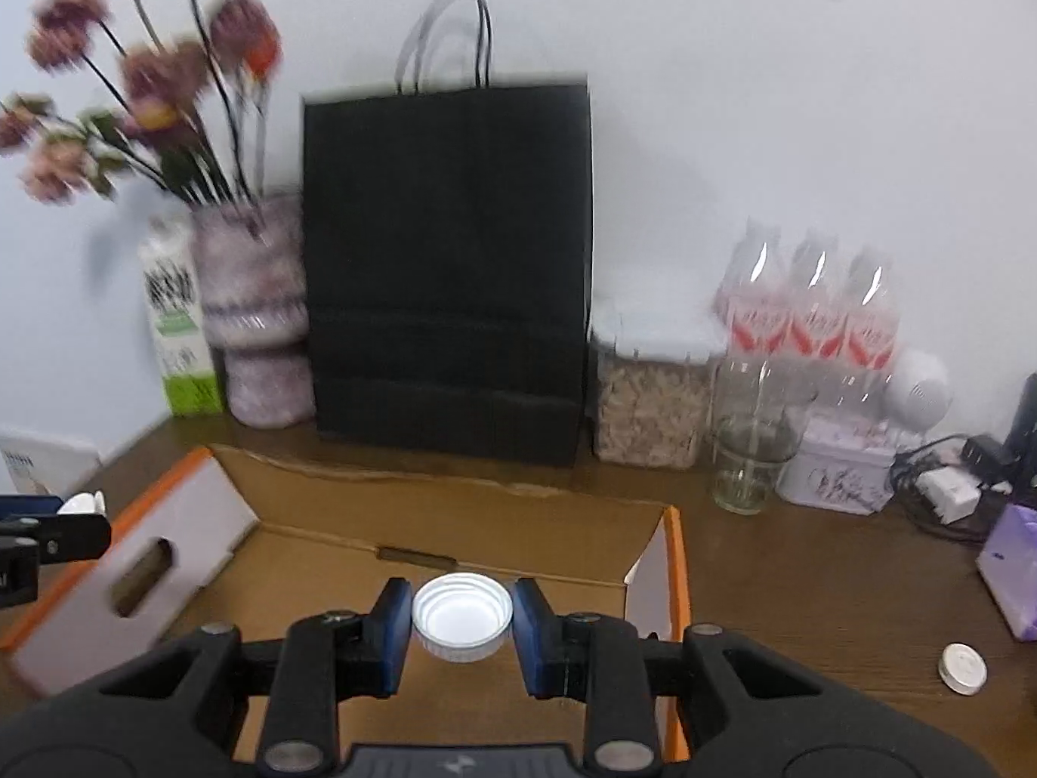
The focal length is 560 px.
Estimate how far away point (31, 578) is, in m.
0.132
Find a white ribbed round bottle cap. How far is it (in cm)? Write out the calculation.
Position in the image: (462, 610)
Opposite edges: (462, 572), (462, 662)
Size in the image = 662 - 572 = 90 px
Real size ≈ 2.2 cm
Distance = focal length * real size / size in the image = 560 * 2.2 / 90 = 13.7 cm
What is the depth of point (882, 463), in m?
0.393
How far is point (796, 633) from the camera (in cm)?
31.3
